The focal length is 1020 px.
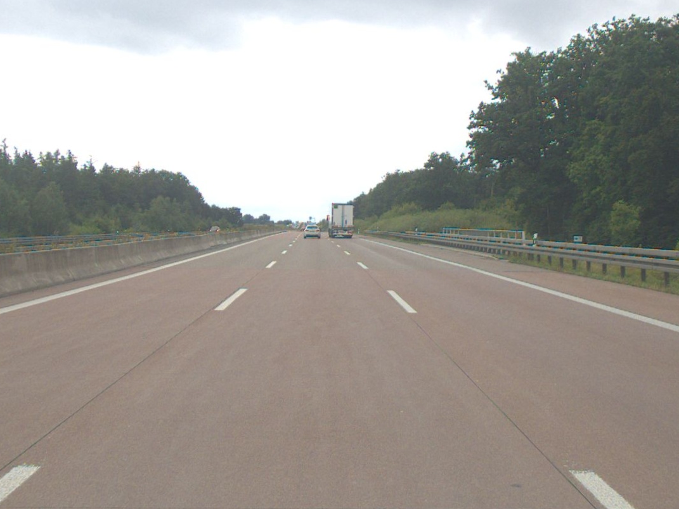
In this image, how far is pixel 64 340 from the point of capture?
44.5 feet

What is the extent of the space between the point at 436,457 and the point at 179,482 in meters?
1.78

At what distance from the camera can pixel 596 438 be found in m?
7.56

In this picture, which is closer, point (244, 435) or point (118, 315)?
point (244, 435)

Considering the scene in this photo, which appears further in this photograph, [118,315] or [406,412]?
[118,315]

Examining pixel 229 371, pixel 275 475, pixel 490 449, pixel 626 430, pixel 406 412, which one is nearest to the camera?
pixel 275 475

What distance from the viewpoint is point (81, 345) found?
42.5 ft

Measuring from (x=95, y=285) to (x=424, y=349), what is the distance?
1398 cm

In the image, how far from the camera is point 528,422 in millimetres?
8167

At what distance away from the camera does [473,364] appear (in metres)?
11.5

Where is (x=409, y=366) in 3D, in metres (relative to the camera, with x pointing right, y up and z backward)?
(0.77, -1.17, -11.25)

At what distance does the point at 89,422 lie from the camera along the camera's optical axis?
7.90m

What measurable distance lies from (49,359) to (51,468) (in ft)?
17.5

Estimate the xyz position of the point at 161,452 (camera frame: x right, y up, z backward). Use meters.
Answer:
(-1.20, -1.28, -6.95)

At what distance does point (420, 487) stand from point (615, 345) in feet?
26.3

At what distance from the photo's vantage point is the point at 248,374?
10594mm

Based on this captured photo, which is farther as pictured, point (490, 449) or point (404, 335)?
point (404, 335)

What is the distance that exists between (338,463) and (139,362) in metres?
5.20

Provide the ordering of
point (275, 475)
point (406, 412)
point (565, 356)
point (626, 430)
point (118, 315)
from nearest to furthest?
point (275, 475) → point (626, 430) → point (406, 412) → point (565, 356) → point (118, 315)

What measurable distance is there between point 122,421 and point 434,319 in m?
9.56

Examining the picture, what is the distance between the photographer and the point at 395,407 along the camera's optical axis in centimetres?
873

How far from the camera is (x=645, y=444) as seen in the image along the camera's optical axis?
7.32 meters

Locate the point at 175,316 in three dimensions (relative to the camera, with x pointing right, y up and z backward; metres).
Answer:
(-2.72, -0.98, -17.01)
